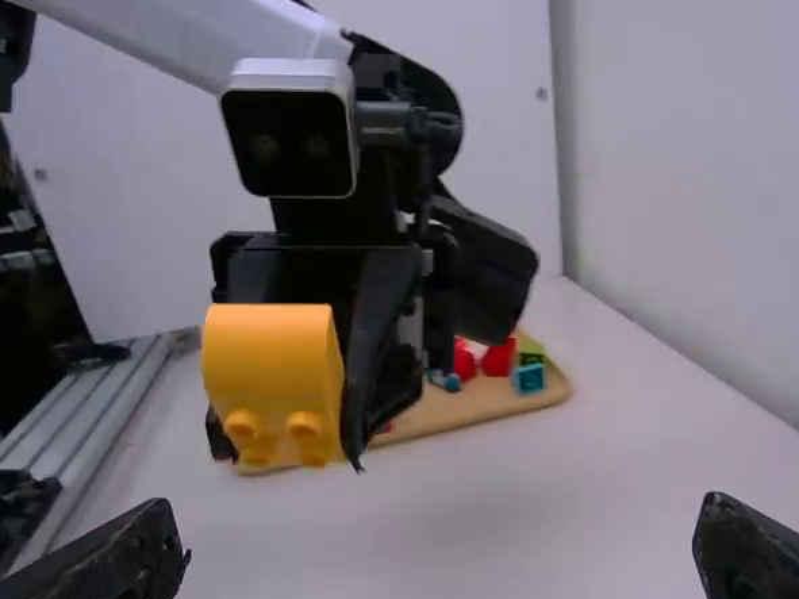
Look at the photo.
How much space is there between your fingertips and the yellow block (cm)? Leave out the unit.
6.0
